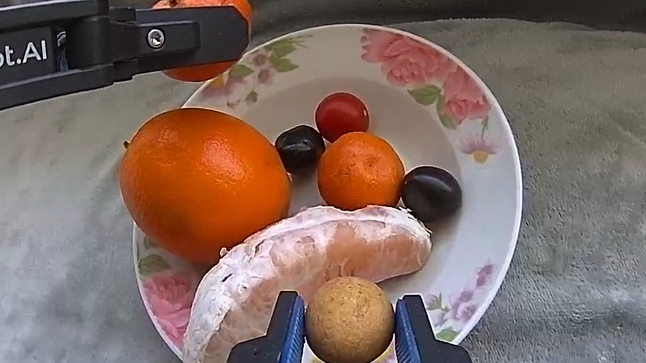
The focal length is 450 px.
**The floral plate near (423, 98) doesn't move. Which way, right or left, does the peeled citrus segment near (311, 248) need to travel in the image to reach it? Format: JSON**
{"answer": "right"}

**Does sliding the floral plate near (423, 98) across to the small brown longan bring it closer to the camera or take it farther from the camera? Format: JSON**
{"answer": "closer"}

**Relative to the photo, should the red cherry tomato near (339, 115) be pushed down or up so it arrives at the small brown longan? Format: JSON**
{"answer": "down"}

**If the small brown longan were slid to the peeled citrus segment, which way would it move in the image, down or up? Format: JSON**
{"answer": "up"}

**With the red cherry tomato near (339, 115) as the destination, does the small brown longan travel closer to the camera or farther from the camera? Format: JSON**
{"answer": "farther"}

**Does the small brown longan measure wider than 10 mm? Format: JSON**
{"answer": true}

